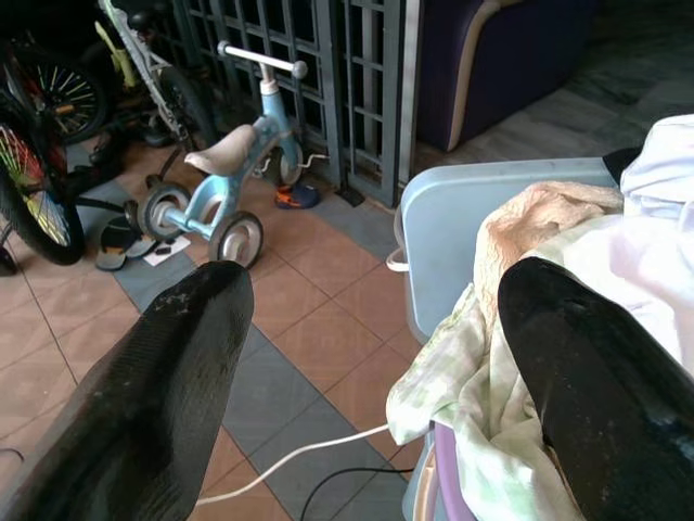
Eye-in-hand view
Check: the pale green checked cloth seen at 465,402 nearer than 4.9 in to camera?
No
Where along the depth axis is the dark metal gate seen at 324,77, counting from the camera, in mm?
1173 mm
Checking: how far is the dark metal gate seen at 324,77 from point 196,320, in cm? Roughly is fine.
121 cm
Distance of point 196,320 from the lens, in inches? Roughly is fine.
3 in
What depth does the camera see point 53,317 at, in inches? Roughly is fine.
43 in
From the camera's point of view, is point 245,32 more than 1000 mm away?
Yes
